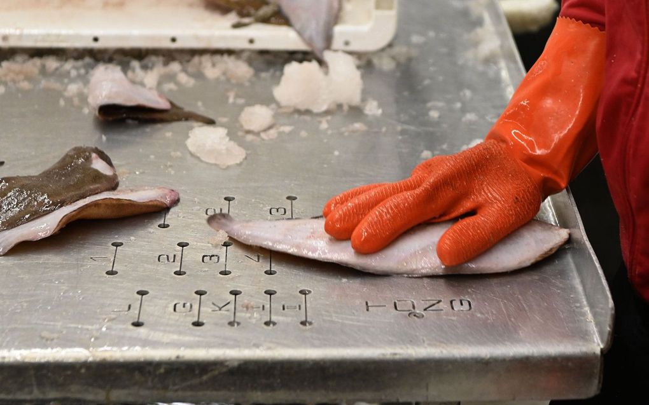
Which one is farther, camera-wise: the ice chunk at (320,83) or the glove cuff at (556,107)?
ice chunk
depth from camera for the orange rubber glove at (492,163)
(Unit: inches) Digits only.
39.7
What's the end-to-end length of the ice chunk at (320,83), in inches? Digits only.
4.1
